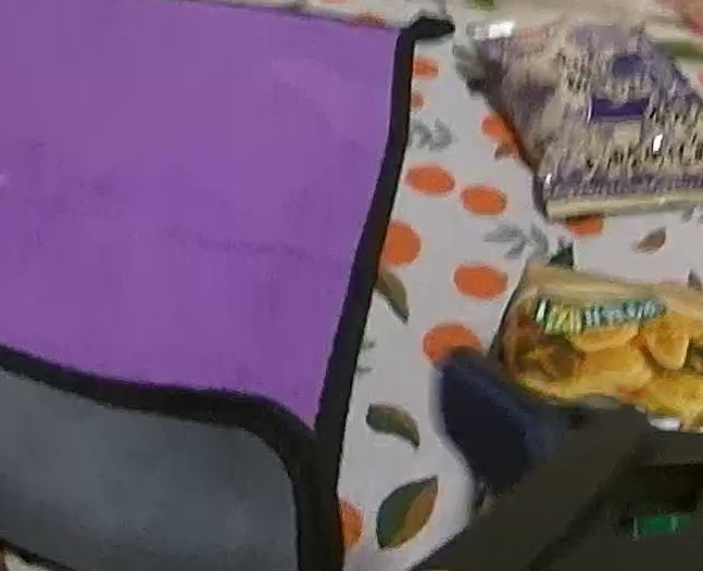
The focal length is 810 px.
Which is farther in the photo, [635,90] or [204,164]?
[635,90]

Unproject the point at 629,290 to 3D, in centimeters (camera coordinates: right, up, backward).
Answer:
(8.6, -0.3, -23.9)

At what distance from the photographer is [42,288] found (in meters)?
0.26

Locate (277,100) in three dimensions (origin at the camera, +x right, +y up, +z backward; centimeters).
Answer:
(-3.3, 8.4, -36.0)

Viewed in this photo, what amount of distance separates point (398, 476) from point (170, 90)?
21.5 centimetres

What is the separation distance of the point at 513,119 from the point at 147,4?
21.1 centimetres

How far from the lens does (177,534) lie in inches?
7.41

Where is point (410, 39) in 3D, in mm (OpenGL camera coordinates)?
(33, 129, -414)

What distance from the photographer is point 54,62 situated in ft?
1.19

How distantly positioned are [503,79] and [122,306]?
0.21 m

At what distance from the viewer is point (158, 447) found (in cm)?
20.8

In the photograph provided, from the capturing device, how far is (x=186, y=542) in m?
0.19

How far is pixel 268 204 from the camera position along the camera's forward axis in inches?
12.14

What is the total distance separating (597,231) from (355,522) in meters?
0.17

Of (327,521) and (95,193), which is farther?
(95,193)

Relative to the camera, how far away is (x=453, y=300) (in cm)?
28.9

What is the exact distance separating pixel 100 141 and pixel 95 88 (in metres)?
0.04

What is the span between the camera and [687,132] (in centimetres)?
35.1

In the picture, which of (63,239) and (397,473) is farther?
(63,239)

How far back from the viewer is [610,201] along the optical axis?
335 mm

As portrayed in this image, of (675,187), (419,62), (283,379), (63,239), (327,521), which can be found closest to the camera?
(327,521)

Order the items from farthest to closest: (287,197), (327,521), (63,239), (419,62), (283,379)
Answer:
(419,62)
(287,197)
(63,239)
(283,379)
(327,521)

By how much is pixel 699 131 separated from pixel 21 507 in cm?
32.3
